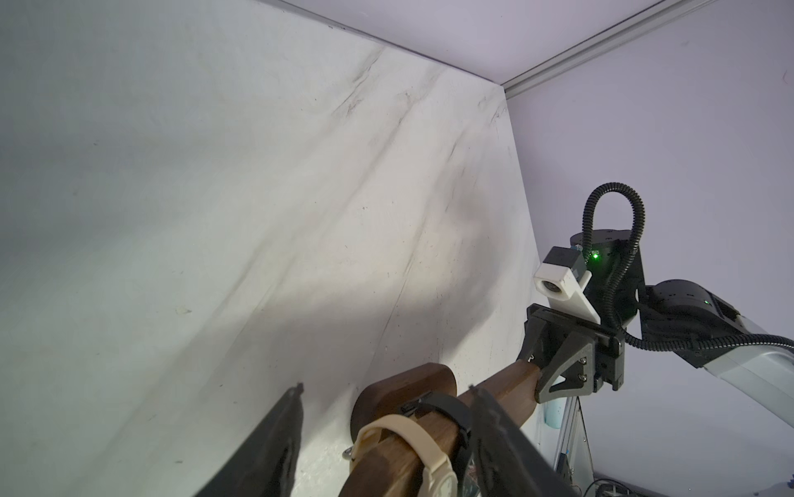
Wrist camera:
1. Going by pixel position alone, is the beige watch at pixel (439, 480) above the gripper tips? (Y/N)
N
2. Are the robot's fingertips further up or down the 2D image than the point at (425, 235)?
down
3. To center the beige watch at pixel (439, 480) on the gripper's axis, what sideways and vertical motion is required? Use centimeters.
right by 2.4 centimetres / down by 6.7 centimetres
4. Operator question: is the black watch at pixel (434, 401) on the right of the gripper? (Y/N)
Y
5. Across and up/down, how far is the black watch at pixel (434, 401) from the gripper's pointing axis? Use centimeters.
right by 2.9 centimetres / down by 8.3 centimetres
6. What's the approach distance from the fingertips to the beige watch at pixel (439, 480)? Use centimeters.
1.0 centimetres
